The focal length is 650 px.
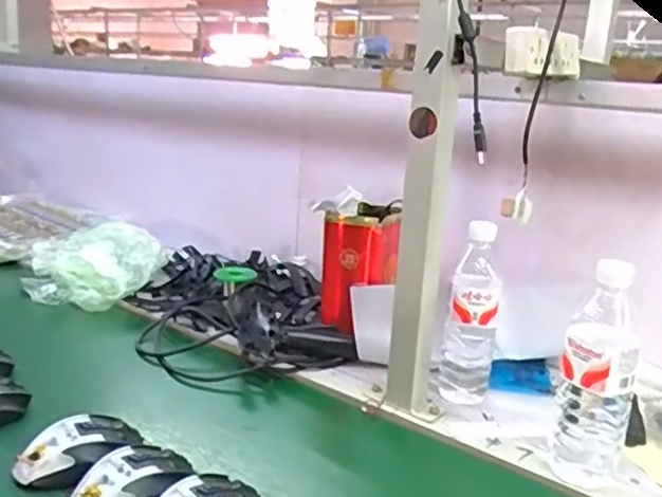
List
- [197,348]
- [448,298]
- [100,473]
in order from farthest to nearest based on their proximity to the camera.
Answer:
1. [197,348]
2. [448,298]
3. [100,473]

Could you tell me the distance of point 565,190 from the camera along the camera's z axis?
34.84 inches

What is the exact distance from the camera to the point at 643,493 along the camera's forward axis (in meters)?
0.644

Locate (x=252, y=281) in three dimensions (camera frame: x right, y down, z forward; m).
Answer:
(-0.127, 0.054, 1.043)

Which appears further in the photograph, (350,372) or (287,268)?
(287,268)

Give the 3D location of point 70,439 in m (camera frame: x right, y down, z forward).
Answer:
(-0.254, 0.186, 0.629)

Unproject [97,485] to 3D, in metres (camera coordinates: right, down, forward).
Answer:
(-0.205, 0.208, 0.568)

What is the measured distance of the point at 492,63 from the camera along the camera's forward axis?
728mm

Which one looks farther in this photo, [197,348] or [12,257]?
[12,257]

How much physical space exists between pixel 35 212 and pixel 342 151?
0.825 metres

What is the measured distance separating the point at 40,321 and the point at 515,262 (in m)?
0.764

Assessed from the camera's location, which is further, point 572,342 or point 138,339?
point 138,339

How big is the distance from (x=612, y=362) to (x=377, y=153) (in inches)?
22.88

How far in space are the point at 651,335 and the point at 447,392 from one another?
11.06 inches

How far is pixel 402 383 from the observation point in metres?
0.772

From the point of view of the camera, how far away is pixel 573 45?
814 mm

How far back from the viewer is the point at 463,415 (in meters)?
0.793

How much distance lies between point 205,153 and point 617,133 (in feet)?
3.718

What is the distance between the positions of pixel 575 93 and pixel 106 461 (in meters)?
0.714

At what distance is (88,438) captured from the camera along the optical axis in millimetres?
630

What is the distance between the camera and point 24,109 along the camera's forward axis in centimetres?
162.1

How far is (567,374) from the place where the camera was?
25.26 inches

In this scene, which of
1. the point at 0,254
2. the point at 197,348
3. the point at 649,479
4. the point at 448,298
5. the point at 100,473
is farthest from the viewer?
the point at 0,254
